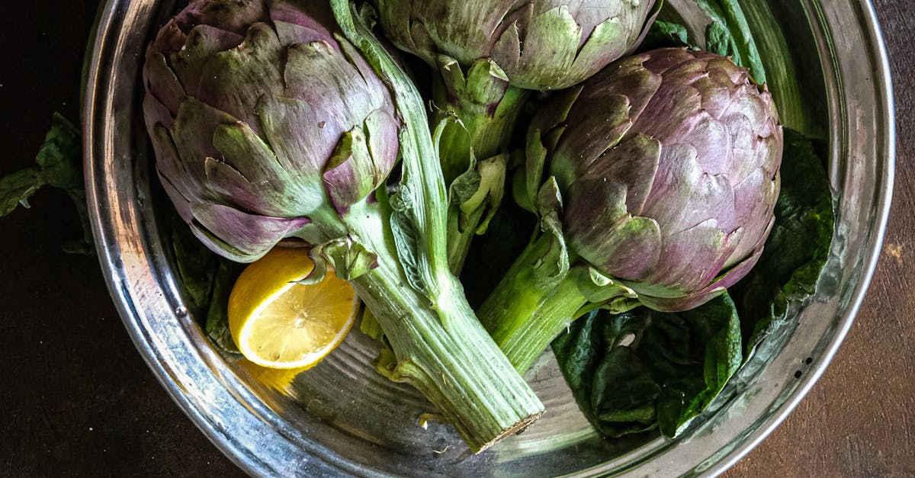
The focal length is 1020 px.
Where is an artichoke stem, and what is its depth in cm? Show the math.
Position in the image: (443, 350)
Endpoints: (348, 222), (511, 432)
Apparent size = √((511 - 348)² + (432 - 222)²) = 266 px
Physical size ≈ 10.9 cm
Distance from the camera = focal length · physical size / apparent size = 1020 · 10.9 / 266 = 41.8 cm
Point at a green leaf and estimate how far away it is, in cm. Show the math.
Position in the image: (790, 242)
Endpoints: (747, 354), (811, 144)
Apparent size = √((811 - 747)² + (354 - 144)²) = 220 px
Physical size ≈ 10.0 cm
Distance from the camera = focal length · physical size / apparent size = 1020 · 10.0 / 220 = 46.4 cm
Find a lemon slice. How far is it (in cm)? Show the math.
Position in the image: (288, 311)
Endpoints: (229, 306), (355, 315)
Apparent size = √((355 - 229)² + (315 - 306)²) = 126 px
Physical size ≈ 5.7 cm
Distance from the camera = focal length · physical size / apparent size = 1020 · 5.7 / 126 = 46.1 cm
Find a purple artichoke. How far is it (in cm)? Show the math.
Position in the image: (640, 194)
Endpoints: (499, 345), (749, 78)
Apparent size = √((749 - 499)² + (345 - 78)²) = 366 px
Physical size ≈ 14.5 cm
Distance from the camera = focal length · physical size / apparent size = 1020 · 14.5 / 366 = 40.4 cm
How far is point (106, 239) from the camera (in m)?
0.453
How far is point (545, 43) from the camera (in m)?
0.392
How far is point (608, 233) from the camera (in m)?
0.399
